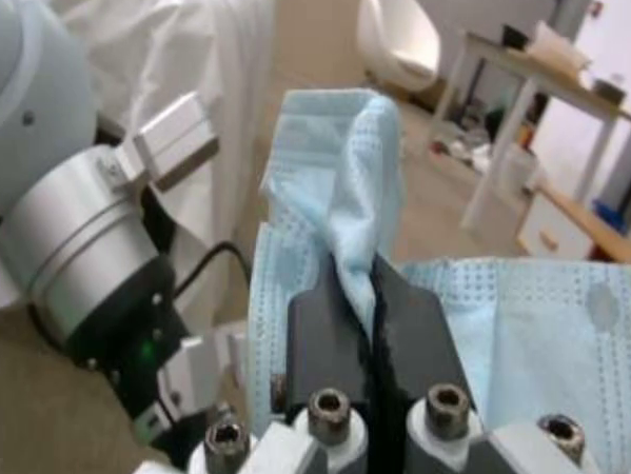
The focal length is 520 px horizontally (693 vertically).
Is it more than 0.1 meters from the camera to point x=89, y=216? True or false?
=> True
I want the one farther from the camera, point x=360, y=275 or point x=173, y=66. Reply in plain English.
=> Between point x=173, y=66 and point x=360, y=275, the one that lies farther from the camera is point x=173, y=66.
camera distance: point x=74, y=397 less than point x=465, y=238? True or false?
=> True
How distant is point x=89, y=216 from point x=465, y=238 (m)? Reply in plain English.
=> Point x=89, y=216 lies at a distance from point x=465, y=238 of about 2.491 meters.
Find the distance between point x=81, y=17 and the camera. [m] Reply in plain English.
=> Point x=81, y=17 has a depth from the camera of 0.733 meters.
